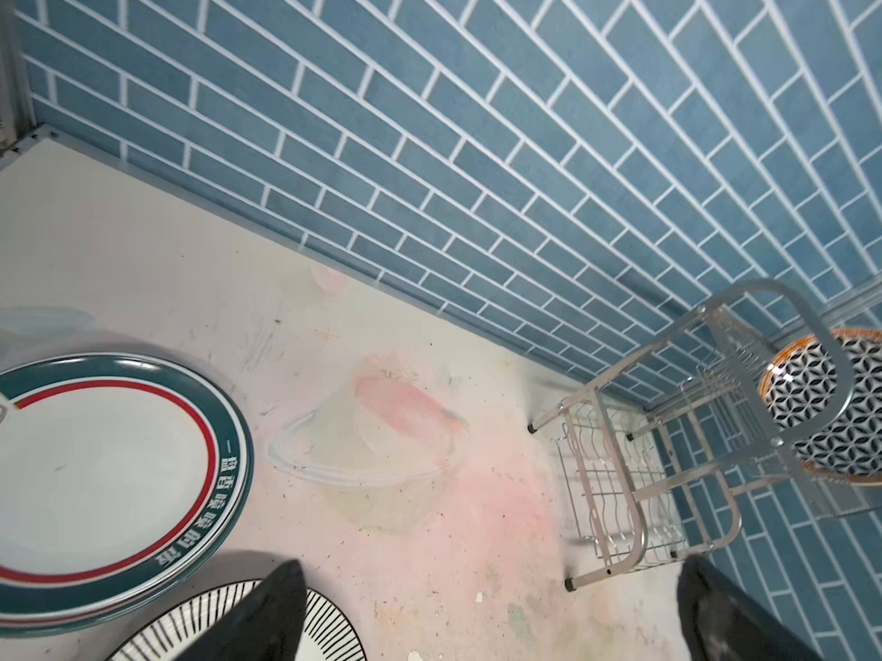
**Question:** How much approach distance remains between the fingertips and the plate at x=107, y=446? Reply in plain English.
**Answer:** Looking down the gripper's axis, the fingertips are behind the plate at x=107, y=446 by 0.167 m.

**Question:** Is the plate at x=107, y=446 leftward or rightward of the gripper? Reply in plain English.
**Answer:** To reach the plate at x=107, y=446, the hand has to go left.

